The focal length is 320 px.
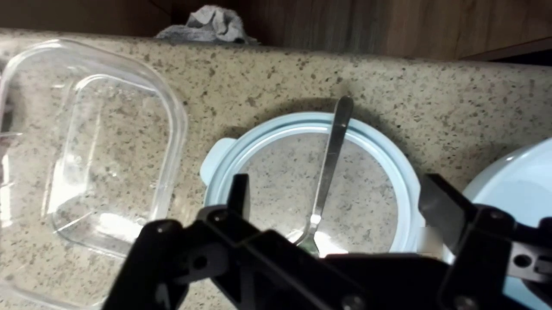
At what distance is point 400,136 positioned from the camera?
0.265 metres

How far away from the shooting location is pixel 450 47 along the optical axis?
1043 mm

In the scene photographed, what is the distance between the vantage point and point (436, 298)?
0.260 ft

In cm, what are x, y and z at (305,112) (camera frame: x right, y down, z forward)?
(2.2, -3.6, 26.1)

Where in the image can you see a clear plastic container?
[172,141]

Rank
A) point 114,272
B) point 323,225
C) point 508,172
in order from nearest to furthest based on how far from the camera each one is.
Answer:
point 508,172 < point 323,225 < point 114,272

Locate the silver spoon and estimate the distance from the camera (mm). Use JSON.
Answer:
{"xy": [329, 159], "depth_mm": 259}

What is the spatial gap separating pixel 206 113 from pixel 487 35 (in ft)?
3.666

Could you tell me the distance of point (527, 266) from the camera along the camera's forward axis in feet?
0.375

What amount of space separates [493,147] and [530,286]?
0.179 metres

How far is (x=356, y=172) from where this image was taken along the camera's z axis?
265 mm

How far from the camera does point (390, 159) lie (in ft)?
0.841

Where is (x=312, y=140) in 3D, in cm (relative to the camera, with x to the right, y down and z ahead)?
(2.9, -1.3, 26.4)

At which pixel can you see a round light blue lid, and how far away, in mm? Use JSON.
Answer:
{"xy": [297, 123], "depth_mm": 261}

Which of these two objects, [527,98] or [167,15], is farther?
[167,15]

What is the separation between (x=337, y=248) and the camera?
0.911 feet

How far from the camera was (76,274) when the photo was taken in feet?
0.987

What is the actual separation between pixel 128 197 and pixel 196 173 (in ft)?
0.220

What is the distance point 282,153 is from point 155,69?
129mm

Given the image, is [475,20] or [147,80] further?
[475,20]
